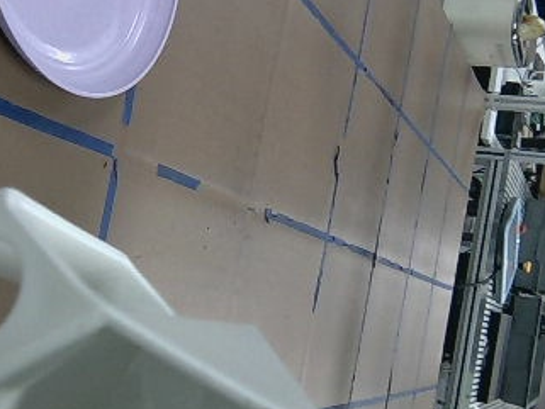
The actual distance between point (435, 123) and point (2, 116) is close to 112.4 cm.
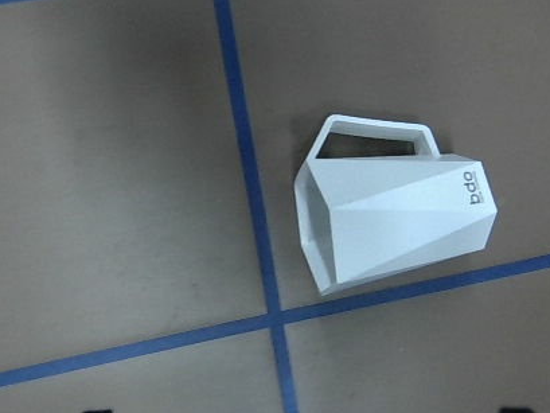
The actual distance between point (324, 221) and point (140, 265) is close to 13.4 cm.
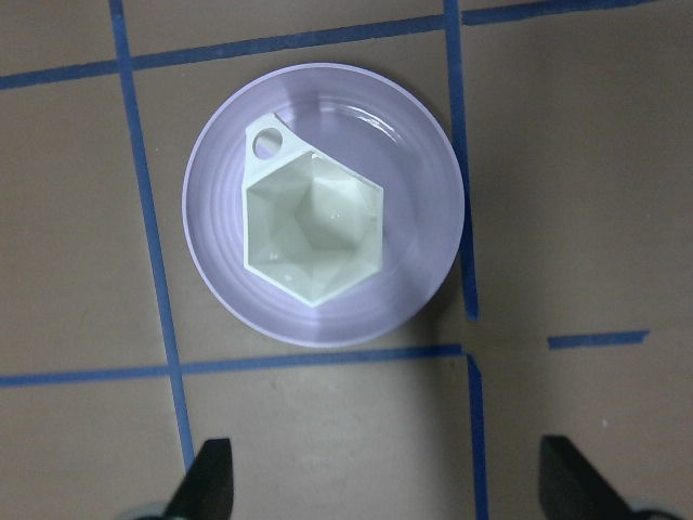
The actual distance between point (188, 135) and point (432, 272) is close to 20.7 cm.
